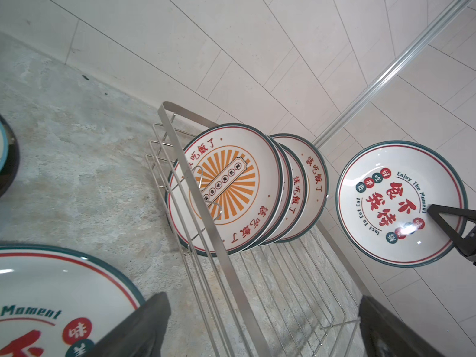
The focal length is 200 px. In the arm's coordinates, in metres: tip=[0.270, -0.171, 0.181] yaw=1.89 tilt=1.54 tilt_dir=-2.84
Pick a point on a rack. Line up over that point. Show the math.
Rack: at (288, 287)
Going straight down, the gripper lands: below the image
Offset right in the image ≈ 0.218 m
Offset up in the image ≈ 0.211 m
Image right, in the arm's axes = (cos(yaw), sin(yaw)) = (cos(1.89), sin(1.89)) = (-0.314, 0.949)
Image up, in the arm's axes = (-sin(yaw), cos(yaw)) = (-0.949, -0.314)
Move = offset right × image right + offset up × image up = 0.218 × (-0.314, 0.949) + 0.211 × (-0.949, -0.314) = (-0.269, 0.141) m
Goal = tip + move = (0.270, -0.171) + (-0.269, 0.141) = (0.001, -0.030) m
Length of the move = √((-0.269)² + 0.141²) = 0.304 m
Already lined up (within 0.02 m)? 0.304 ≥ 0.02, so no
